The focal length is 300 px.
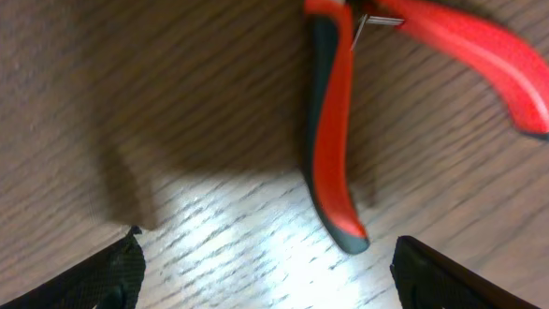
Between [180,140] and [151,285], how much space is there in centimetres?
5.8

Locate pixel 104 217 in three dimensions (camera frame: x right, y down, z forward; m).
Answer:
(-0.059, 0.022, 0.104)

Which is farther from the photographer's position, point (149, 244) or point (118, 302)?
point (149, 244)

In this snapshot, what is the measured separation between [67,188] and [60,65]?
40 mm

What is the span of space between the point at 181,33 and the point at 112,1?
0.83 inches

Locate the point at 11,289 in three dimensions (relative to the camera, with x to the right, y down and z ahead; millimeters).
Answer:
(-97, 50, 109)

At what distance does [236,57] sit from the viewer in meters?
0.092

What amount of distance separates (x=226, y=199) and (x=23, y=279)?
0.081m

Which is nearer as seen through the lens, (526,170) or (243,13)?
(243,13)

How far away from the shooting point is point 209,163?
10.1cm

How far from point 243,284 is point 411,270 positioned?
0.202ft

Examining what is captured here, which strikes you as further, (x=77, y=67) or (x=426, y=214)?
(x=426, y=214)

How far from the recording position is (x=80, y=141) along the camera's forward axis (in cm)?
9.5

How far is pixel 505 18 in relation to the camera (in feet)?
0.316

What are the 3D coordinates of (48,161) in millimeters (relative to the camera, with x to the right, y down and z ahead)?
(-74, 2, 96)

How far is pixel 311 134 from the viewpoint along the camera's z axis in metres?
0.093

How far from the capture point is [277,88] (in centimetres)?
9.6

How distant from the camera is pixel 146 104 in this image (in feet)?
0.308

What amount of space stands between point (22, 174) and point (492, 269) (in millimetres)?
178

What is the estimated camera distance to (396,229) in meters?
0.115

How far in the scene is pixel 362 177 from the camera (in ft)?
0.354
